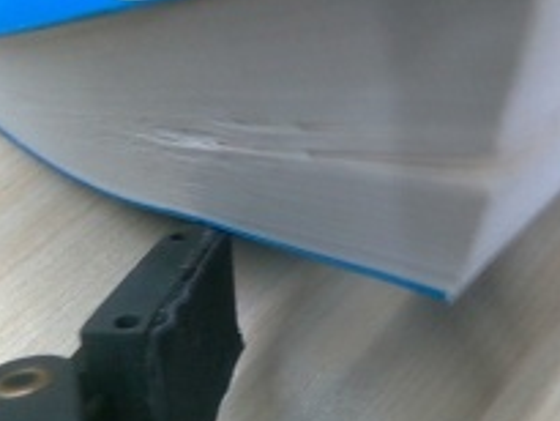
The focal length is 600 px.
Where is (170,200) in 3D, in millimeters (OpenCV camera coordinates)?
(-18, -2, 105)

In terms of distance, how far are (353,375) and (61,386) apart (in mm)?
71

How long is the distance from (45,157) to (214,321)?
3.06 inches

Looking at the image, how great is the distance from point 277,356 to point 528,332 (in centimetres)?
5.4

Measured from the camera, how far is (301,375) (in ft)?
0.407

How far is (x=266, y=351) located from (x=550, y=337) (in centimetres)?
6.1

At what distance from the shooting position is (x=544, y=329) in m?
0.122

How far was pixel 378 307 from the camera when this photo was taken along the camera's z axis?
12.9 centimetres

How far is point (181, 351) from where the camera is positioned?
0.075 m

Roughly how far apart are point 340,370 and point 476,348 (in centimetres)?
3.0

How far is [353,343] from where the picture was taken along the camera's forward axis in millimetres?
126

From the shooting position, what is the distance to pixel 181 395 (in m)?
0.075

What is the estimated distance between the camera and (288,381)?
0.406 feet

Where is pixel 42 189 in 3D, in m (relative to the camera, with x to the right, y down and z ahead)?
(-0.056, -0.005, 0.150)

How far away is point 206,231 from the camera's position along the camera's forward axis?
0.097 m

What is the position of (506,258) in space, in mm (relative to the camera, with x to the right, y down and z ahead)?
(52, 11, 130)

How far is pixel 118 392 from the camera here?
0.069m

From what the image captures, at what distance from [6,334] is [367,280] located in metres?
0.079
